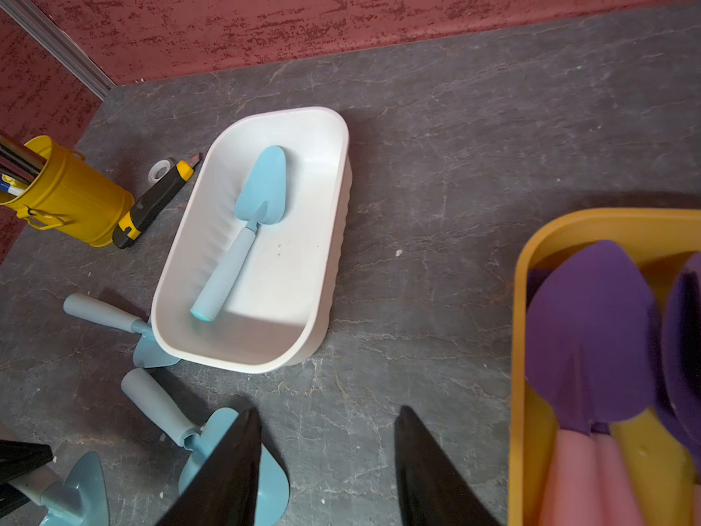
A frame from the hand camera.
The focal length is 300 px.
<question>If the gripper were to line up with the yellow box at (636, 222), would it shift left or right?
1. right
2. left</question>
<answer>1. right</answer>
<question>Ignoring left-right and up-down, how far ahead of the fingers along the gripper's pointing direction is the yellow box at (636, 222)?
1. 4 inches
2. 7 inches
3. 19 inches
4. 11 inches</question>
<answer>1. 4 inches</answer>
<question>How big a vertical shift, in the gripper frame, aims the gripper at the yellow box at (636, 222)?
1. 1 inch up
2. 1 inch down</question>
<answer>1. 1 inch up</answer>
